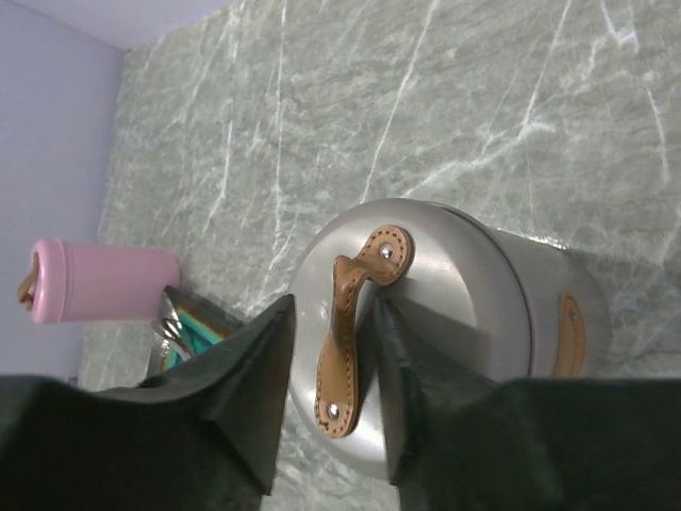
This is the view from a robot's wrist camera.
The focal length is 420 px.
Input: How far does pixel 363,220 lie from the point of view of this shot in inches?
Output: Maybe 6 in.
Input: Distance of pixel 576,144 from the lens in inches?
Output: Depth: 10 in.
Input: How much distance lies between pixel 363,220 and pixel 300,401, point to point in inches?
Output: They're about 3 in apart.
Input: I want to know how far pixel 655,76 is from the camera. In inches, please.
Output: The camera is 9 in from pixel 655,76.
